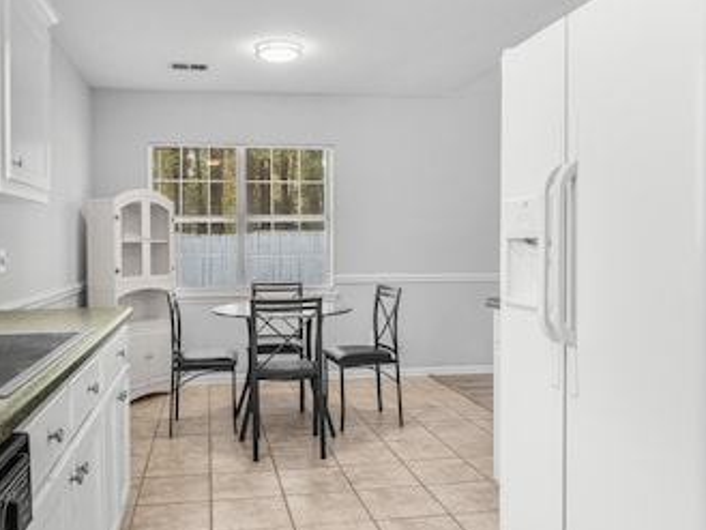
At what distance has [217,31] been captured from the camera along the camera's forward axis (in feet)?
11.7

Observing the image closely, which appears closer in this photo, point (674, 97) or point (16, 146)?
point (674, 97)

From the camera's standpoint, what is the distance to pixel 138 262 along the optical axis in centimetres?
460

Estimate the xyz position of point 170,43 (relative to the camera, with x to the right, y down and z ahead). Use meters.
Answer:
(-1.17, -1.40, 3.79)

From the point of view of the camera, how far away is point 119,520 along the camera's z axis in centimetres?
228

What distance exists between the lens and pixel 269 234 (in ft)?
17.6

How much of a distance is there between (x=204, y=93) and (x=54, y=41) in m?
1.57

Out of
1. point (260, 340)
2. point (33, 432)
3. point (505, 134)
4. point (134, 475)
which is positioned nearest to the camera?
point (33, 432)

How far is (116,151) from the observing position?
4.97 metres

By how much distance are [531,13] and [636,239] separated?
253cm

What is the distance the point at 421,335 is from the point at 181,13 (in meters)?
3.51

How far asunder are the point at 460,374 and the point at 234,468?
295 cm

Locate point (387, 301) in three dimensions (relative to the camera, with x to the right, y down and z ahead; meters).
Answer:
(0.27, 0.31, 5.51)

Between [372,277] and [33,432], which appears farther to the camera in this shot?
[372,277]

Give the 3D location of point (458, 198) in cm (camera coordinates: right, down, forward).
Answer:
(92, -61, 575)

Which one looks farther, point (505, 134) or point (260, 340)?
point (260, 340)

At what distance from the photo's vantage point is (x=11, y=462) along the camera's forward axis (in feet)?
3.34

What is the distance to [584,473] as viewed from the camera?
166 centimetres

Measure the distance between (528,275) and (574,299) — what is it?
307 millimetres

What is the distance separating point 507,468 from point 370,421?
2212mm

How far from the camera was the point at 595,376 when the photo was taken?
1.61 m

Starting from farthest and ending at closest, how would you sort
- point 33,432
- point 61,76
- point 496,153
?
point 496,153, point 61,76, point 33,432

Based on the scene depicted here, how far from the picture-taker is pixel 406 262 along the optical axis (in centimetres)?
565
